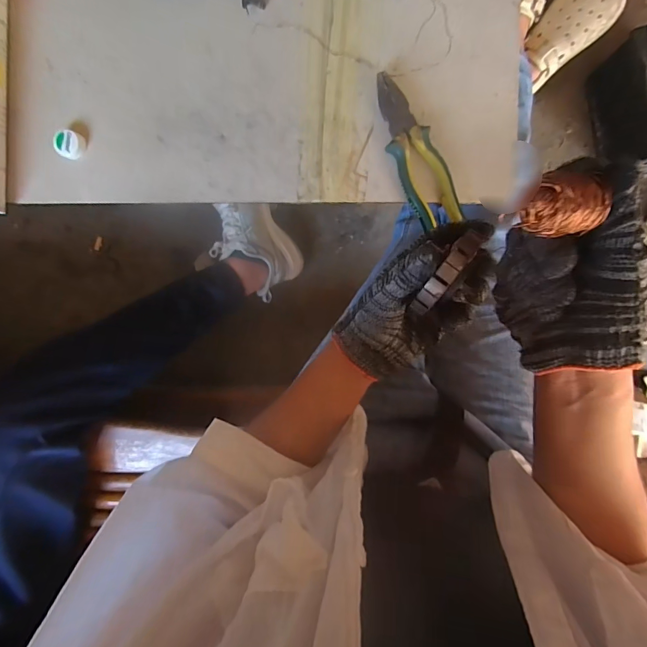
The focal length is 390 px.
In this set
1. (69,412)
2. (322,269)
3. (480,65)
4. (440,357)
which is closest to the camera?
(480,65)

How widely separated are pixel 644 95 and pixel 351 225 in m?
0.59

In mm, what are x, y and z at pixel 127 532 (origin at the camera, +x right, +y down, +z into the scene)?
(-133, 141, 286)

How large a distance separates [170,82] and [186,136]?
0.07 m

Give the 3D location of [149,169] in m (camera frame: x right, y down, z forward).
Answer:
(-0.205, -0.186, 0.466)

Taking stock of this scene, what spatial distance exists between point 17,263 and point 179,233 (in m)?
0.37

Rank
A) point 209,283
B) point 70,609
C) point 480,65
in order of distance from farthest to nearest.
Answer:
point 209,283, point 480,65, point 70,609

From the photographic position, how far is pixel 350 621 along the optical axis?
0.18 meters

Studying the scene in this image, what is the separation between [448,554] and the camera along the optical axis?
0.36 m

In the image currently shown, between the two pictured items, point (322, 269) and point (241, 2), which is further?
point (322, 269)

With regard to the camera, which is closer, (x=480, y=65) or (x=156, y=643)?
(x=156, y=643)

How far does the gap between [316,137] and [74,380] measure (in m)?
0.49

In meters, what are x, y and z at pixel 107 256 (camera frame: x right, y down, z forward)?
(-0.512, -0.166, 0.955)

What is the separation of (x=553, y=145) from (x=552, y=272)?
781 millimetres

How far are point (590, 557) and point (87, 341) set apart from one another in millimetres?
651

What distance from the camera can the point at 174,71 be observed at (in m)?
0.45

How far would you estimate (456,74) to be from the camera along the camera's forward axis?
16.09 inches

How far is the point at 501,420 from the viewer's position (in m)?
0.46

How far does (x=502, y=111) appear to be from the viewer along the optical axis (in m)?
0.41

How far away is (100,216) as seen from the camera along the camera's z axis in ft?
3.04

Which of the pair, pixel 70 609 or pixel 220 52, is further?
pixel 220 52

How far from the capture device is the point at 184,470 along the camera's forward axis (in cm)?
33.9

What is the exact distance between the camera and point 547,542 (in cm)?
25.4
